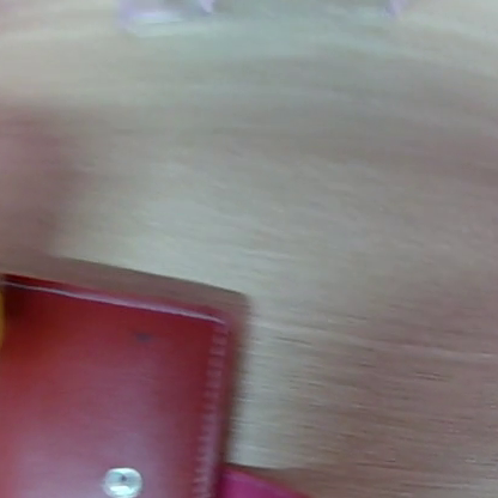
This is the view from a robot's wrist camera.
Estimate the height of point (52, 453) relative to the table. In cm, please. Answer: Approximately 1.5 centimetres.
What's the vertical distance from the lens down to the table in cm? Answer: Approximately 14.1 centimetres.
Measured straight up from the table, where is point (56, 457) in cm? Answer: Approximately 1.5 centimetres.
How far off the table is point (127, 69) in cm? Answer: Approximately 0.0 centimetres.
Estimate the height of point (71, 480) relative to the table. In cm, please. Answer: Approximately 1.5 centimetres.
